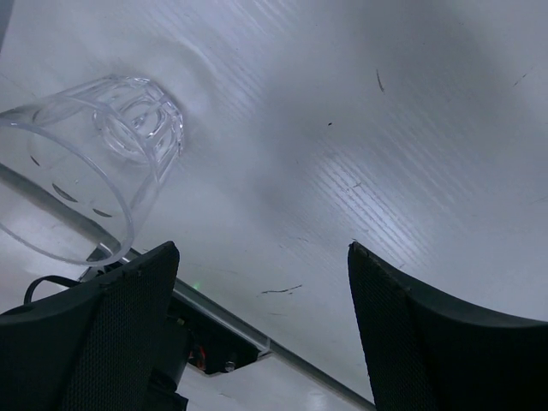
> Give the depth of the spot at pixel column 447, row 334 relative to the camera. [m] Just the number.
0.062
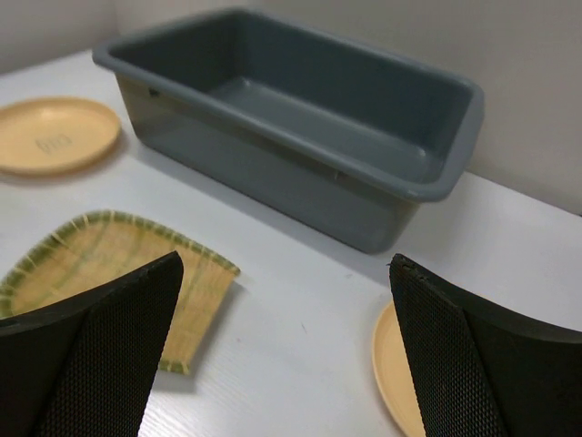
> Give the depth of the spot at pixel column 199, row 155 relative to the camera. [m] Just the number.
0.514
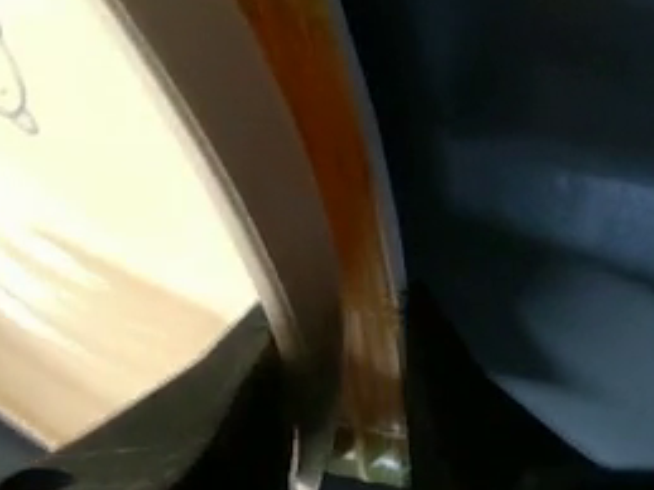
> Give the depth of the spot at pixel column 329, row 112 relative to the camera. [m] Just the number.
0.136
